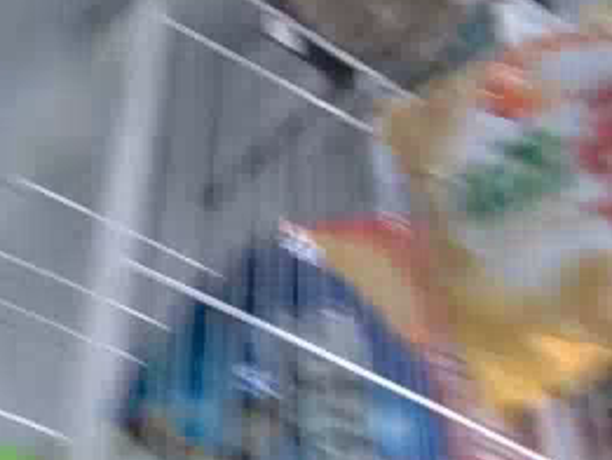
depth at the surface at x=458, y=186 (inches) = 18.4
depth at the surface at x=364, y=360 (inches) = 17.8
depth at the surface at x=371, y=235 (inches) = 19.8
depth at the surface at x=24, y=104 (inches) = 69.0
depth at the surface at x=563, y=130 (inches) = 17.5
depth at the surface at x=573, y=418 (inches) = 18.7
